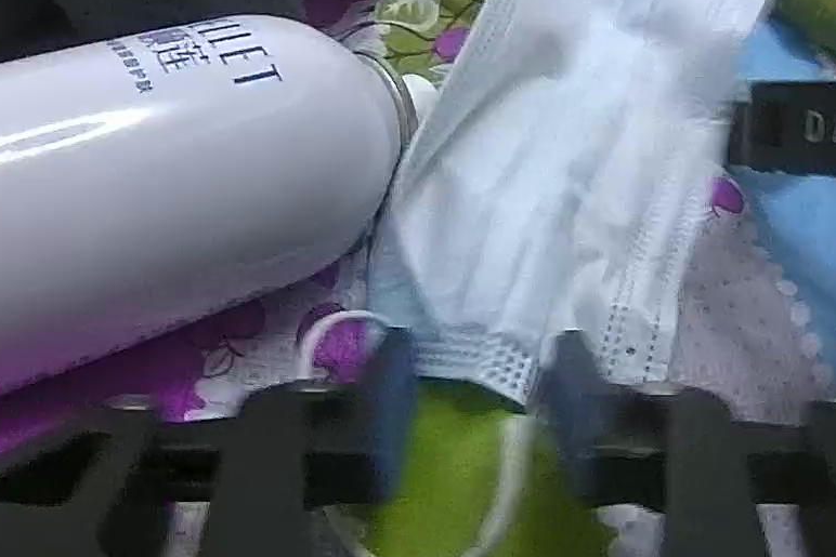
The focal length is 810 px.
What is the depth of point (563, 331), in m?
0.157
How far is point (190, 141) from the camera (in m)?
0.132
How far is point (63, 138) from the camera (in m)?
0.120
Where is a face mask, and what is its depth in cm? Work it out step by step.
Location: (550, 194)
Opposite edges: (436, 101), (713, 181)
Span in pixels = √((713 − 436)² + (181 − 101)²) = 288 px
Real span ≈ 7.0 cm
Distance = focal length × real span / span in pixels = 810 × 7.0 / 288 = 19.7 cm
